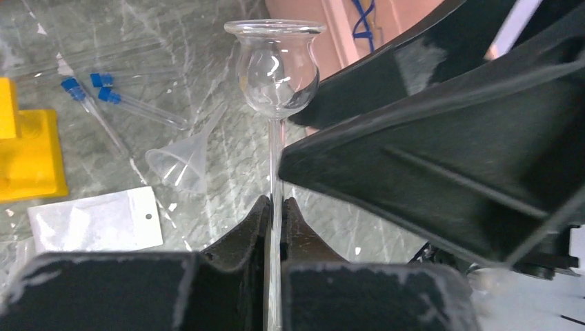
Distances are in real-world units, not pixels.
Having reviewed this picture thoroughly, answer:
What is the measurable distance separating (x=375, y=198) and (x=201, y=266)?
7.3cm

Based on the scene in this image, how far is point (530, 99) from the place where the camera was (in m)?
0.077

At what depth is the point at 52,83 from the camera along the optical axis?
27.0 cm

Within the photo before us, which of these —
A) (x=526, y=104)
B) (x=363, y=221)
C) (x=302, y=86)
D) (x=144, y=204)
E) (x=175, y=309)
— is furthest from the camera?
(x=363, y=221)

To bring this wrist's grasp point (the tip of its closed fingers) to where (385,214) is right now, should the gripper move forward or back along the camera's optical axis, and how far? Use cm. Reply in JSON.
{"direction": "back", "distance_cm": 5.0}

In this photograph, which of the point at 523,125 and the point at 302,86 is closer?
the point at 523,125

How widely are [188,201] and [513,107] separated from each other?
294 millimetres

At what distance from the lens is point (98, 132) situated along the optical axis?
11.13 inches

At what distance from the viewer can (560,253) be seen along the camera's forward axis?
368 millimetres

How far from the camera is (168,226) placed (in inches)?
11.92

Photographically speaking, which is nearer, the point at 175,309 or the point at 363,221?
the point at 175,309

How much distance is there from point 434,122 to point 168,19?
1.076ft

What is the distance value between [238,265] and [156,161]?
269mm

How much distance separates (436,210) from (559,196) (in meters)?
0.032

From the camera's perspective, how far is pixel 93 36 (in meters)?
0.287

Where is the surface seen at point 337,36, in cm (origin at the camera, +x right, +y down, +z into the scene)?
(3.7, -10.7, 24.1)

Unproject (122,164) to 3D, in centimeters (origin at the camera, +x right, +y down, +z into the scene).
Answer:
(-16.5, -0.3, 28.9)

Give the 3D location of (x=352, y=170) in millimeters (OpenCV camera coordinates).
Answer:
(19, 1, 94)

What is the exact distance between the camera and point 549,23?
0.104 meters

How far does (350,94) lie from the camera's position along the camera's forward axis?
13.3 centimetres

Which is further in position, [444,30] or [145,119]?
[145,119]

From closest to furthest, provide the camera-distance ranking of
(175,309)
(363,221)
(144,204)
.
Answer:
(175,309)
(144,204)
(363,221)

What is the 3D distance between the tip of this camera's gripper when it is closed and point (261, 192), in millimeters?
203

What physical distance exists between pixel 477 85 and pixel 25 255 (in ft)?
1.116

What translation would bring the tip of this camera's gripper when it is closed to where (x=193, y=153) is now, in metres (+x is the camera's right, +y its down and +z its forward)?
(-0.099, -0.032, 0.170)

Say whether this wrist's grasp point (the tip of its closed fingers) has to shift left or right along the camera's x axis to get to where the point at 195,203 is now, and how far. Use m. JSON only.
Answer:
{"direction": "left", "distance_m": 0.096}

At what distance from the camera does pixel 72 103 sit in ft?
0.903
